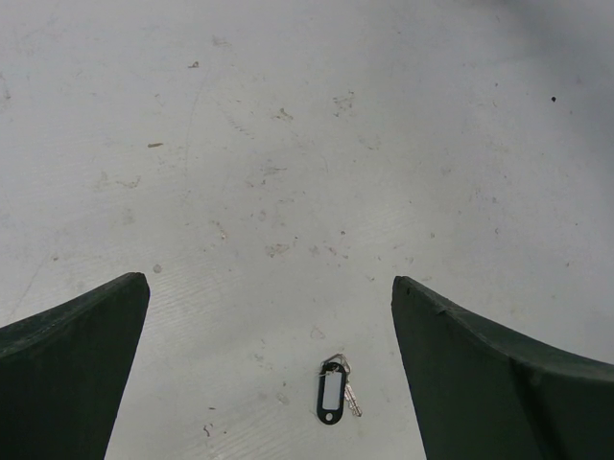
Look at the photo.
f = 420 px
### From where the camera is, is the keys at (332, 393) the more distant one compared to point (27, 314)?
Yes.

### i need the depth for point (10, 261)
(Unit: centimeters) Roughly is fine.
I'd estimate 30 centimeters.

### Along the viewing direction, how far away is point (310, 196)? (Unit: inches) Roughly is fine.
It's 15 inches away.

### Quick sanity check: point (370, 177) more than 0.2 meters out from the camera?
Yes.

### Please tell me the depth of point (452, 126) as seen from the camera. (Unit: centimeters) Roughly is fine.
It's about 46 centimeters away.

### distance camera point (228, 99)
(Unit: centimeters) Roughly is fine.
39 centimeters, roughly.

